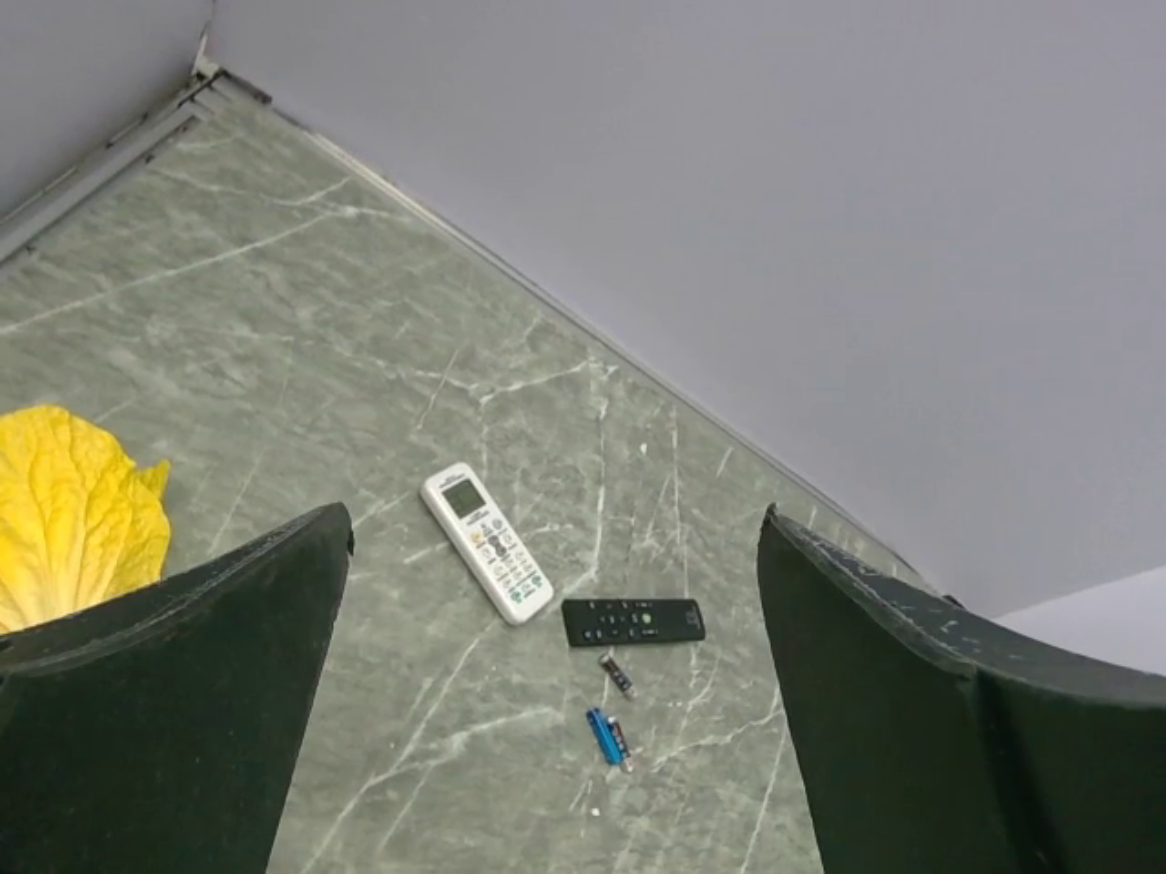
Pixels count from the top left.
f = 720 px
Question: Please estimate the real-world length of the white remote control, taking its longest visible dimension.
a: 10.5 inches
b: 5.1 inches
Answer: b

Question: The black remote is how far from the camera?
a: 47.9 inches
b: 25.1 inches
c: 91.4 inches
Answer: b

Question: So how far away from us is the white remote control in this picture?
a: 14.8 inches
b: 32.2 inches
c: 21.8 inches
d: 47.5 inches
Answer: c

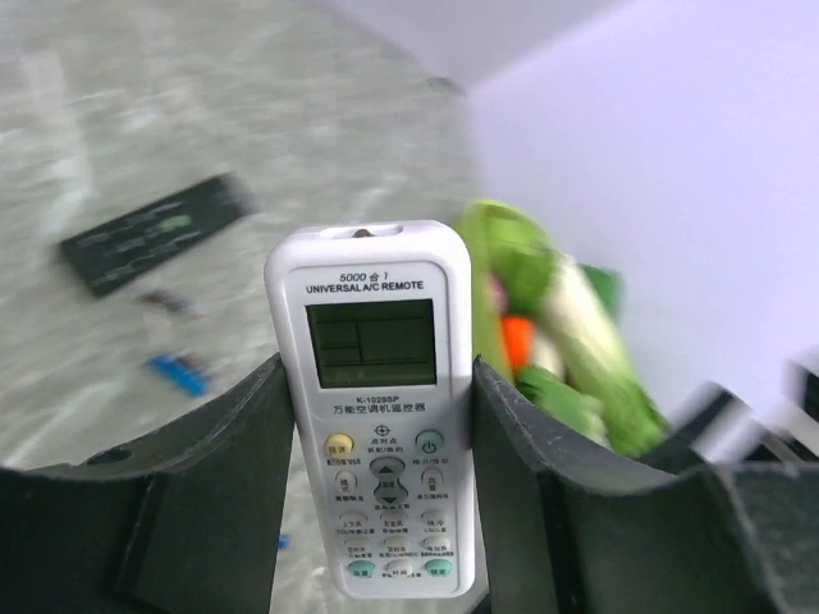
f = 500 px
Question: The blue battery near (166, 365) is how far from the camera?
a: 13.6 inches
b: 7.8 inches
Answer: a

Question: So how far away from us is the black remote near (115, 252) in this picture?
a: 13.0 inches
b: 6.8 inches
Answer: a

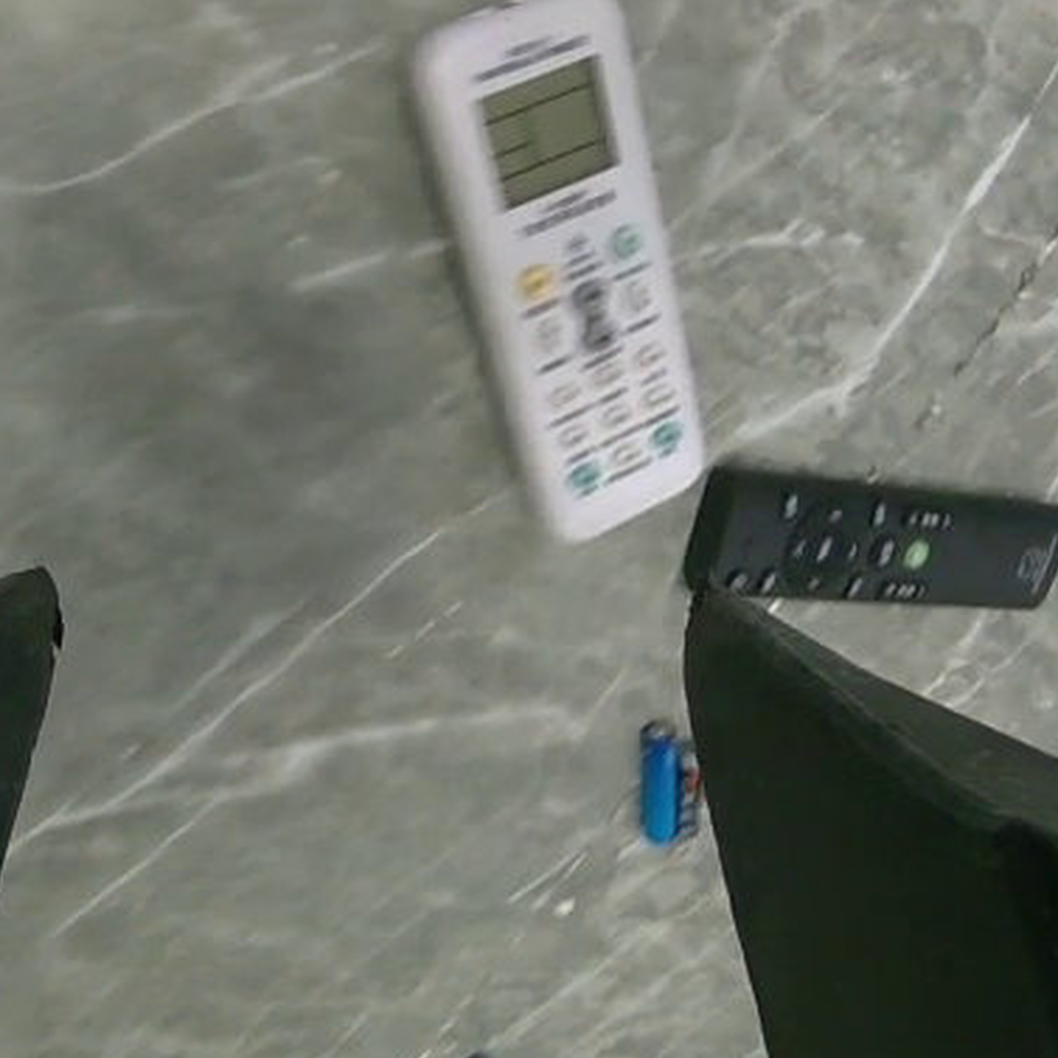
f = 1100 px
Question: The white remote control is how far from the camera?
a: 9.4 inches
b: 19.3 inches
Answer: a

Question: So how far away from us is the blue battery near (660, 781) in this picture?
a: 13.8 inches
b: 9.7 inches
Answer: a

